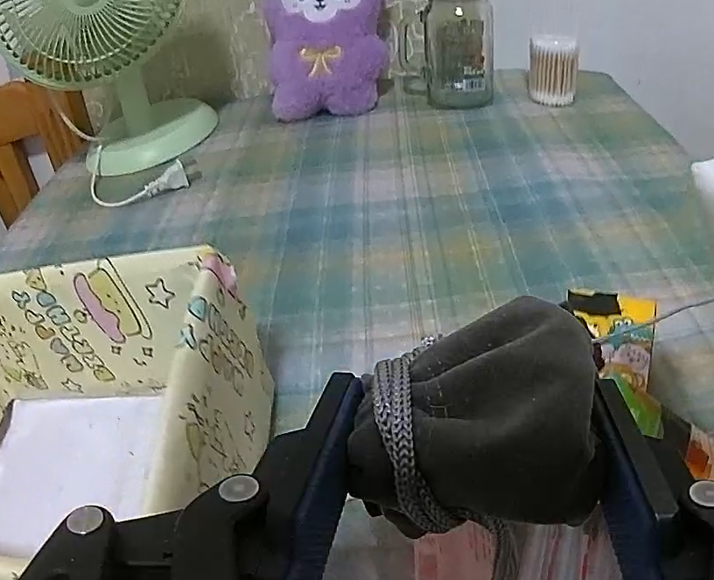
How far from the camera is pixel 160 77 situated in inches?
25.76

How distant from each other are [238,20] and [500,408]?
2.124 feet

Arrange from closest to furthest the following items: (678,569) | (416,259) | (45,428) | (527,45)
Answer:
(678,569)
(45,428)
(416,259)
(527,45)

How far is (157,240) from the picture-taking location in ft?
1.426

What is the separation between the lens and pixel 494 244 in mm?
364

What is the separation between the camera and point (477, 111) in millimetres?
546

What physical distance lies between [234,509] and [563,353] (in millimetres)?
67

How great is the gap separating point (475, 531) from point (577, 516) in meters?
0.140

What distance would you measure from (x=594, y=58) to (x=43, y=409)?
28.07 inches

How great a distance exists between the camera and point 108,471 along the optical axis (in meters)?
0.254

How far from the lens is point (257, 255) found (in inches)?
15.53

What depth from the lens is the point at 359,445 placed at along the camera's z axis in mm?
102

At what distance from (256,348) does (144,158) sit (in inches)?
14.88

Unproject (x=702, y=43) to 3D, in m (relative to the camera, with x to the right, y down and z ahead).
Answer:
(0.471, -0.347, 0.581)

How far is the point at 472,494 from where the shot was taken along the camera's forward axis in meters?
0.094

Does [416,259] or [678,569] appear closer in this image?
[678,569]

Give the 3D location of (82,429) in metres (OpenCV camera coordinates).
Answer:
(-0.160, 0.081, 0.274)

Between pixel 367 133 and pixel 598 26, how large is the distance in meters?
0.352

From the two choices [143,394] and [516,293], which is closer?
[143,394]

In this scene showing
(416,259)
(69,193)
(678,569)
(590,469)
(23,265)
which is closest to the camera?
(678,569)

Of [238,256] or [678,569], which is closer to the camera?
[678,569]

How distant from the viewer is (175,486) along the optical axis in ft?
0.497

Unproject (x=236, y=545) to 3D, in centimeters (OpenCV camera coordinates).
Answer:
(-1.9, 3.7, 7.2)
